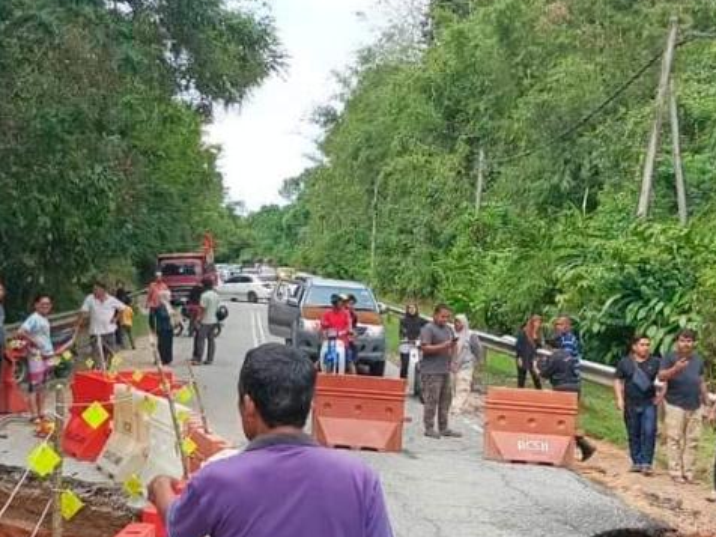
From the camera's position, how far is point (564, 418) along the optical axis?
1476 centimetres

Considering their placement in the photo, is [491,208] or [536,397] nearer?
[536,397]

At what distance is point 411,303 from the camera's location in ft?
69.0

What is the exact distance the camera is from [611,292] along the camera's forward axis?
23118mm

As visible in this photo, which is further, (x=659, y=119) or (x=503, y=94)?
(x=503, y=94)

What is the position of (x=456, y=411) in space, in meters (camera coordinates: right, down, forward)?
(1.56, 2.28, 19.50)

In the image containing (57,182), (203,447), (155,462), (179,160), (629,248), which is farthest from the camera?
(179,160)

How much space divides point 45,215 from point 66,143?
1240 mm

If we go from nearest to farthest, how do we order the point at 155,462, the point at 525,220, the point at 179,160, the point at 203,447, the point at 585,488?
the point at 203,447, the point at 155,462, the point at 585,488, the point at 525,220, the point at 179,160

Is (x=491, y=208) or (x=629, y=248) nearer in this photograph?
(x=629, y=248)

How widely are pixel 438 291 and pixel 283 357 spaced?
38.2 meters

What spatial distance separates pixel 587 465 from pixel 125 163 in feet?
44.7

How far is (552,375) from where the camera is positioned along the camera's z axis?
16440 mm

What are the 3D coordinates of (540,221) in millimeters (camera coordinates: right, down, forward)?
(4781, -1209, 32601)

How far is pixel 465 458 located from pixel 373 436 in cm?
113

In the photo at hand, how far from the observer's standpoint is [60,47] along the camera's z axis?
62.8 feet

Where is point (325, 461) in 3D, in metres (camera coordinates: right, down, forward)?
(-0.09, 0.53, 3.35)

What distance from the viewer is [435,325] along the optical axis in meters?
16.7

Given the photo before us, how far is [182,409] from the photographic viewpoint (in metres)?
12.4

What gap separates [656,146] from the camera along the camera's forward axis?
2681 centimetres

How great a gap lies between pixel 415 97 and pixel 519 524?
42762mm

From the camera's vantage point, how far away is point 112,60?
783 inches

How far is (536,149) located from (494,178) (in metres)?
8.38
